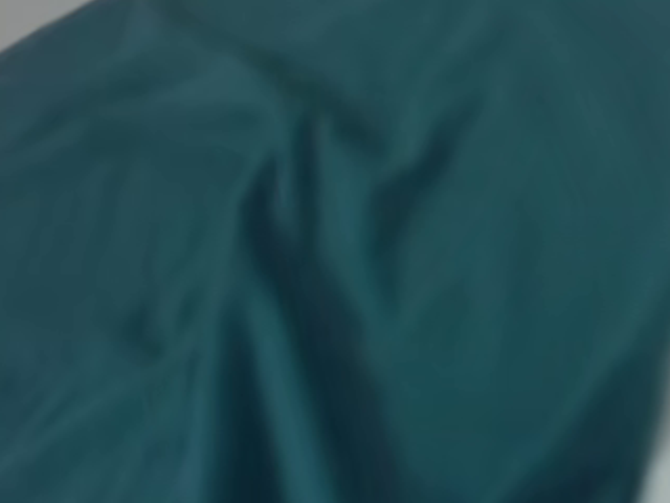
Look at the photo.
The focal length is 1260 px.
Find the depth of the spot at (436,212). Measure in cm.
40.9 centimetres

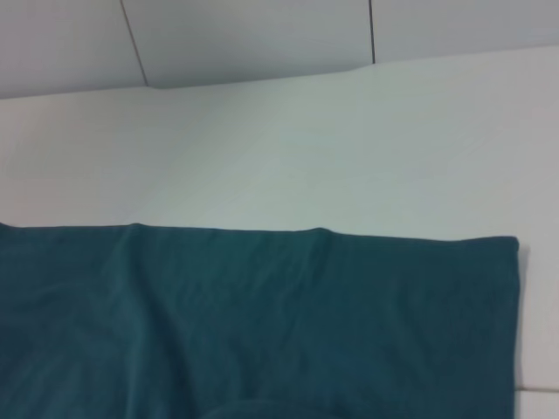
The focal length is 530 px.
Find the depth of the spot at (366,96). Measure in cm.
71.7 centimetres

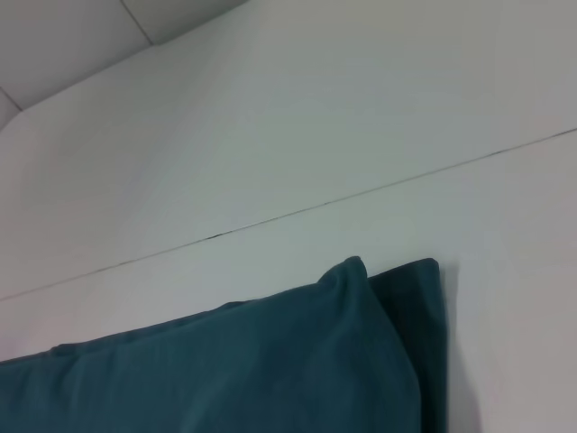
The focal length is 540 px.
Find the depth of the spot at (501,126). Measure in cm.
41.0 centimetres

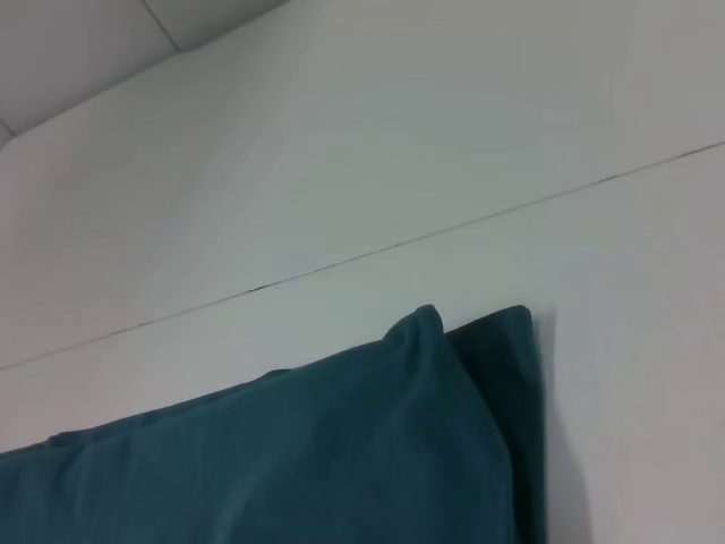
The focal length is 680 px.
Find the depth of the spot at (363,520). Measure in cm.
29.6 centimetres

